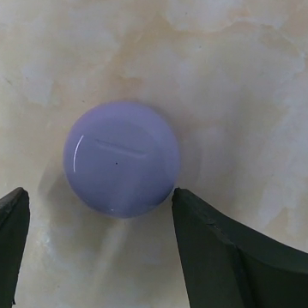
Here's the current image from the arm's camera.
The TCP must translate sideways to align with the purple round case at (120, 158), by 0.3 inches right.
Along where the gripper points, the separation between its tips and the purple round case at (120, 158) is 0.3 inches.
